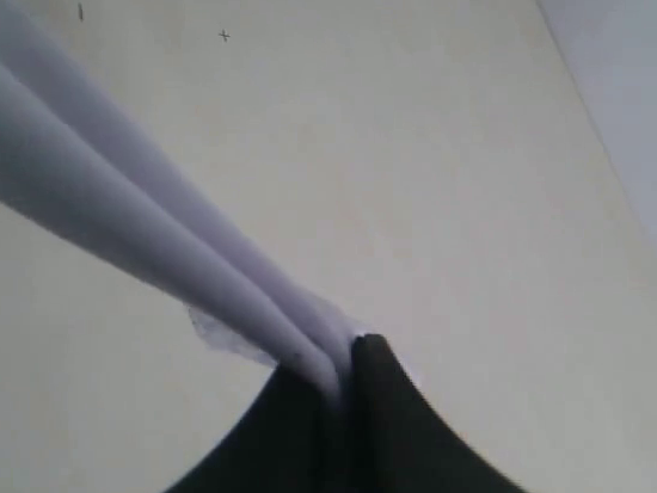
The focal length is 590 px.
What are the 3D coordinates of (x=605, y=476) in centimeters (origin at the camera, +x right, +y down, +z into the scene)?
(25.9, 21.5, 56.6)

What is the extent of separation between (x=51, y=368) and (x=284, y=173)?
21.4 centimetres

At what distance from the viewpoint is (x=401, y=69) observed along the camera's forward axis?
0.546 metres

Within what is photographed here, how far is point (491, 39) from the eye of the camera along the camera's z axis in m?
0.610

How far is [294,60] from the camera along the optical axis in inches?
19.35

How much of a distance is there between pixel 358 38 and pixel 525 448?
394 millimetres

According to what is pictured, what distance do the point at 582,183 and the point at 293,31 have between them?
352 mm

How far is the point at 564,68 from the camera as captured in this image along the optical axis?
2.145 feet

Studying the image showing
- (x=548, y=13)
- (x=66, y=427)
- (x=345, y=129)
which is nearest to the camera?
(x=66, y=427)

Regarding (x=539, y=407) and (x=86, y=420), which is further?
(x=539, y=407)

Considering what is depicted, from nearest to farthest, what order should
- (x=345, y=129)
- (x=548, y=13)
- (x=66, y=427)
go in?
(x=66, y=427) → (x=345, y=129) → (x=548, y=13)

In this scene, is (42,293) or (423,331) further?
(423,331)

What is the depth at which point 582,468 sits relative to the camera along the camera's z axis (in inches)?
21.90

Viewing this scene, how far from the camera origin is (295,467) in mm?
74

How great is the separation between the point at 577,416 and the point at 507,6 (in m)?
0.427

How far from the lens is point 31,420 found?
36.7 cm

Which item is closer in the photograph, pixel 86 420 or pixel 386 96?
pixel 86 420

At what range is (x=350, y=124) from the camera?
20.00 inches

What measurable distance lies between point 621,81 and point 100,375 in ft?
1.870

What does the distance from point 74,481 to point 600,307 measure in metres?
0.499

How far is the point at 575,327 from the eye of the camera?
1.923 feet

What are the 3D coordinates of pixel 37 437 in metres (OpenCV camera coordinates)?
(-0.176, 0.115, 0.367)

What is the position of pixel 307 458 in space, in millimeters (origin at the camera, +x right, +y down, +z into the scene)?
(-3, 27, 76)
